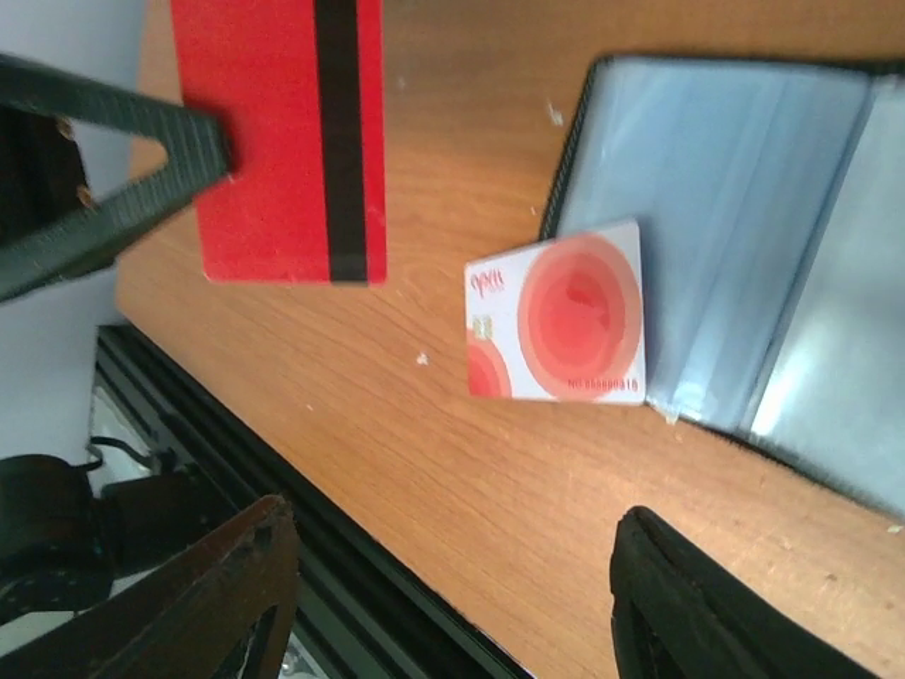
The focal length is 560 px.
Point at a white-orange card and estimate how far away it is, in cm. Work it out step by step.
Location: (555, 310)
Edges: (552, 241), (557, 399)
Size in pixels = sqrt((557 - 552)^2 + (399 - 241)^2) = 158 px
True size ≈ 5.4 cm
Depth = focal length * true size / size in pixels = 560 * 5.4 / 158 = 19.1 cm
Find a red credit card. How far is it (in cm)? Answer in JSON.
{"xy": [287, 71], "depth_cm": 13.9}
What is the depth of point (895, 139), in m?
0.128
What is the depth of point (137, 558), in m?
0.345
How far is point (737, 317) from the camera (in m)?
0.150
